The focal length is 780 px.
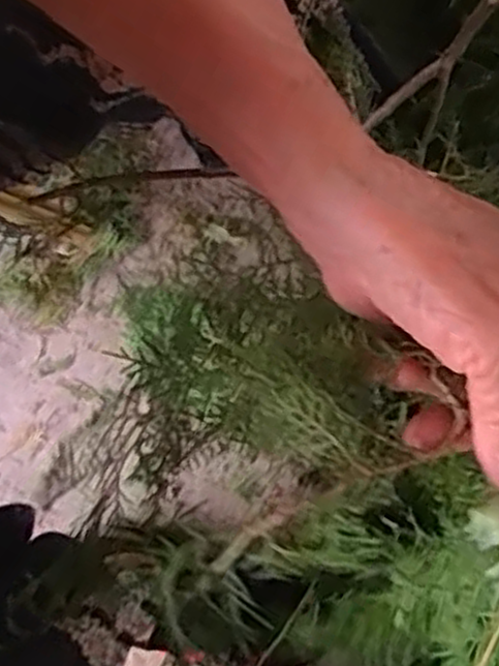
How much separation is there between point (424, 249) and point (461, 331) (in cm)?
2.7

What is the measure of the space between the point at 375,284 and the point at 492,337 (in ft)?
0.132

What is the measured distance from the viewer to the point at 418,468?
25.6cm

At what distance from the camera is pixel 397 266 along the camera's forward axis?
0.234 meters

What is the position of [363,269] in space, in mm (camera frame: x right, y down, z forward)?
(37, -21, 245)

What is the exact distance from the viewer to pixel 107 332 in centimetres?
76.1

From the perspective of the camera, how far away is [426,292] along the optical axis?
0.230m

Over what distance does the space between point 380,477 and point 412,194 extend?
0.299ft

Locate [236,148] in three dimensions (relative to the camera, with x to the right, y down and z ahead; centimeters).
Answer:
(-0.4, -6.5, 26.8)

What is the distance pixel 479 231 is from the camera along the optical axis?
0.232m

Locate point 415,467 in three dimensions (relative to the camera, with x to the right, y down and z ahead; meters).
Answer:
(0.055, 0.042, 0.256)

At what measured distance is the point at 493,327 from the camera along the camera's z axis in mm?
224

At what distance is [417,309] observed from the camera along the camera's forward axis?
23.5 cm

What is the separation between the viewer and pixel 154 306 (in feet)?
2.492

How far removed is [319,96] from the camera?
24.9 cm
